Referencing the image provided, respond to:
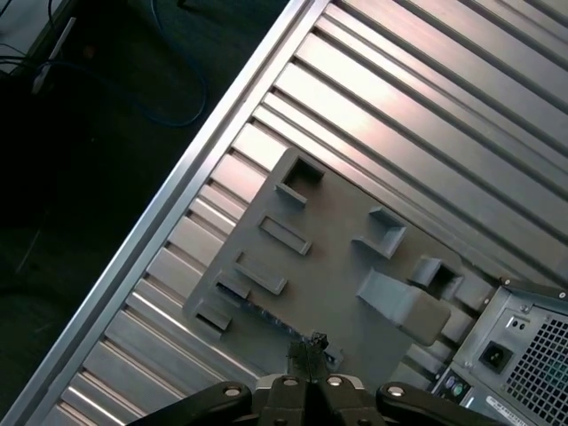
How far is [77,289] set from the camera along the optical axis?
1.176 metres

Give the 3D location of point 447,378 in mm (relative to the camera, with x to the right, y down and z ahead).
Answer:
(163, 159, 345)

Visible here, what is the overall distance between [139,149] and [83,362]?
0.959 m

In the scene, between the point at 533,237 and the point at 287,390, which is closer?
the point at 287,390

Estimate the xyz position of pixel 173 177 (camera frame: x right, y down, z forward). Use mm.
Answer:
(-115, -42, 372)

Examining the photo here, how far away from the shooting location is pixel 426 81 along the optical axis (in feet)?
1.229

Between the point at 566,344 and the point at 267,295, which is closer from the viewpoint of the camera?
the point at 566,344

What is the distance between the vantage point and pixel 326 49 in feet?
1.237

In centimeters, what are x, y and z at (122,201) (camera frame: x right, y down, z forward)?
(-54.4, -5.4, 118.7)

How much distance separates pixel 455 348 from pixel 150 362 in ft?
1.051

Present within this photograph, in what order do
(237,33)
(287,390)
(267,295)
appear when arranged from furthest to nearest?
(237,33) → (267,295) → (287,390)

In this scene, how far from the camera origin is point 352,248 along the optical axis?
36.2cm

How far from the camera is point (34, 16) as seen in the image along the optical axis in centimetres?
105.2

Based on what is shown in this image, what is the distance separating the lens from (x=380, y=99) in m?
0.374

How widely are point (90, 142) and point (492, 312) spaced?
126.9 cm

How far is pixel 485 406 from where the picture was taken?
0.282 m

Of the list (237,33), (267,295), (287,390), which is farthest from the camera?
(237,33)

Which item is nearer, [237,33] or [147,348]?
[147,348]

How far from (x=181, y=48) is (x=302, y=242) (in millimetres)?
1139

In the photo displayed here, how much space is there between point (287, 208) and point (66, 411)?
314 millimetres

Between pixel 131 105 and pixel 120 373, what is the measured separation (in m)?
1.071

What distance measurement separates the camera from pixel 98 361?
36.5cm

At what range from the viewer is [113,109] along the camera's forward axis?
3.969ft
